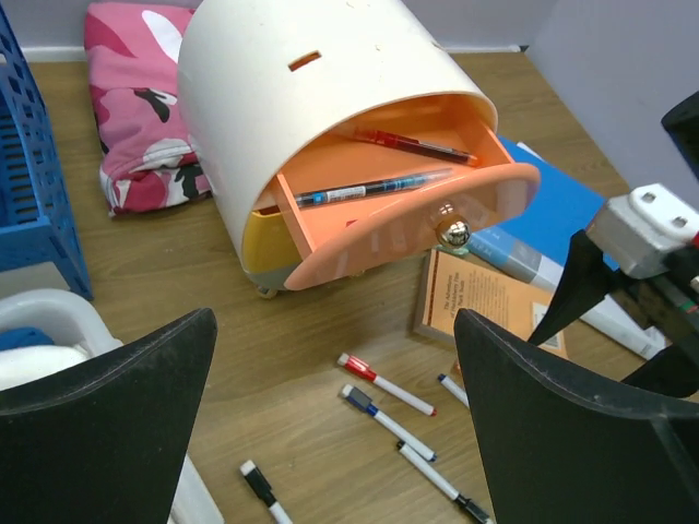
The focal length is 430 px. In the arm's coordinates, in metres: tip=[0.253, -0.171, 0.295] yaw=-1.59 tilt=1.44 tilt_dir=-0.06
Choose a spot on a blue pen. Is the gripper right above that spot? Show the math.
Blue pen: pixel (351, 393)
Spot straight below the gripper: (255, 448)
Error right in the image ≈ 0.084 m
Error up in the image ≈ 0.052 m
Image right, in the arm's axes = (cos(yaw), sin(yaw)) = (cos(-1.59), sin(-1.59)) = (-0.019, -1.000)
Image up, in the arm's axes = (-sin(yaw), cos(yaw)) = (1.000, -0.019)
Move = error right × image right + error up × image up = 0.084 × (-0.019, -1.000) + 0.052 × (1.000, -0.019) = (0.050, -0.085) m
Goal = tip + move = (0.253, -0.171) + (0.050, -0.085) = (0.303, -0.256) m
Distance to move = √(0.050² + (-0.085)²) = 0.099 m
Lined up (within 0.02 m)? 0.099 ≥ 0.02, so no
